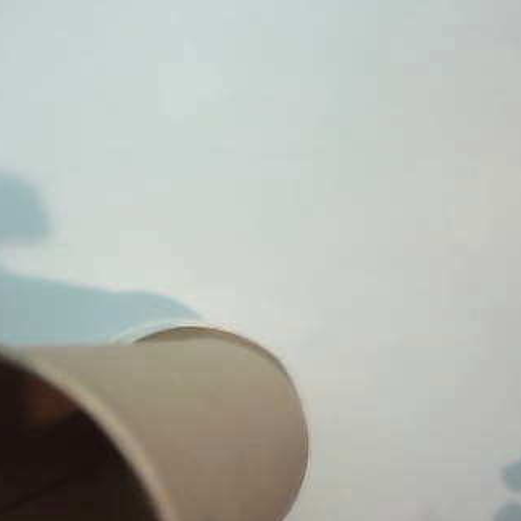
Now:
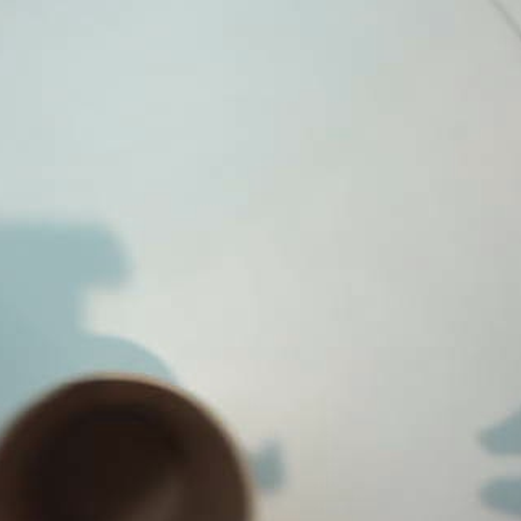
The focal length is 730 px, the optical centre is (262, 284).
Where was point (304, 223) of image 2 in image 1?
[370, 233]
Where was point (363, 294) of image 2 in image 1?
[414, 309]
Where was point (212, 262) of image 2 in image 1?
[282, 255]
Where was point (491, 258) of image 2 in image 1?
out of view
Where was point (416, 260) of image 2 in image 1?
[465, 285]
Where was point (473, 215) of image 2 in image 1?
out of view
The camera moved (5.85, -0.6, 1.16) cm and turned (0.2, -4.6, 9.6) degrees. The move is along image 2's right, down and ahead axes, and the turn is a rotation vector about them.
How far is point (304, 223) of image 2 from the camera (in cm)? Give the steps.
Match in image 1: (370, 233)
Lens distortion: small
Corrected for the turn = (370, 233) rotated by (-0.2, 4.6, -9.6) degrees = (420, 212)
Parallax in x = 420 - 304 = 116 px
Pixels from centre = 420 - 262 = 158 px
Depth = (focal length · move right - pixels from centre · move ahead) / parallax = (730 · 5.85 - 158 · 1.16) / 116 = (4270.5 - 183.28) / 116 = 4087.22 / 116 = 35.2 cm
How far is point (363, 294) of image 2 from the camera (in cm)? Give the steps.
Match in image 1: (414, 309)
Lens distortion: small
Corrected for the turn = (414, 309) rotated by (-0.2, 4.6, -9.6) degrees = (478, 281)
Parallax in x = 478 - 363 = 115 px
Pixels from centre = 478 - 262 = 216 px
Depth = (focal length · move right - pixels from centre · move ahead) / parallax = (730 · 5.85 - 216 · 1.16) / 115 = (4270.5 - 250.56) / 115 = 4019.94 / 115 = 35.0 cm
